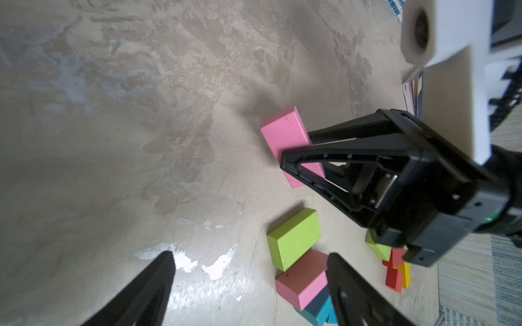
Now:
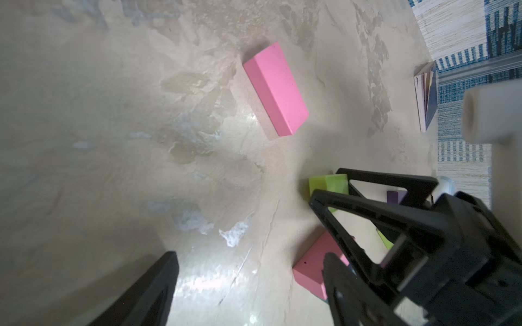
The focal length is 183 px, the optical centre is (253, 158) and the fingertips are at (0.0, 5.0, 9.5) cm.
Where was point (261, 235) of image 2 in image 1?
[243, 265]
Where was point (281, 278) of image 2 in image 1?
[265, 301]
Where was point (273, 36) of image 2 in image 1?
[247, 82]
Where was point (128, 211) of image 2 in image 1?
[118, 262]
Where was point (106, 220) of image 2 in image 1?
[100, 273]
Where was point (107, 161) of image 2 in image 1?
[99, 223]
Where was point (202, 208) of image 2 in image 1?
[186, 249]
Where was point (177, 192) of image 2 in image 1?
[161, 239]
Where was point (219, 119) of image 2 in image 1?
[198, 167]
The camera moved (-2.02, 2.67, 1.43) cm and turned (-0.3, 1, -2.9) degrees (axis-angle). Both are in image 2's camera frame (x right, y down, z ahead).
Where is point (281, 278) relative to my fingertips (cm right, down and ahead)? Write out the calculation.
Match in image 1: (265, 301)
Lens distortion: small
Corrected for the turn = (265, 301) rotated by (0.3, -1, 2.9) degrees = (255, 300)
Disparity in x = 255 − 281 = -26 px
Pixels from centre = 255 − 253 = 2 px
Depth = (focal length × move right − pixels from centre × move ahead) / disparity = (183 × (-2.02) − 2 × 1.43) / (-26) = (-369.66 − 2.86) / (-26) = -372.52 / (-26) = 14.3 cm
Right of the camera ≈ 2.2 cm
Down from the camera ≈ 8.8 cm
From the fingertips = (right, down, depth) − fingertips = (2.2, 8.8, 14.3) − (0.0, 5.0, 9.5) = (2.2, 3.8, 4.8) cm
Between the fingers? no
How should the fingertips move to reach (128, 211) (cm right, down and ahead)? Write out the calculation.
Match in image 1: (118, 262)
Lens distortion: small, but non-square pixels can throw off triangulation
Depth ≈ 8.5 cm
Right of the camera ≈ -5.8 cm
Down from the camera ≈ 2.3 cm
From the fingertips = (right, down, depth) − fingertips = (-5.8, 2.3, 8.5) − (0.0, 5.0, 9.5) = (-5.8, -2.7, -1.0) cm
Between the fingers? no
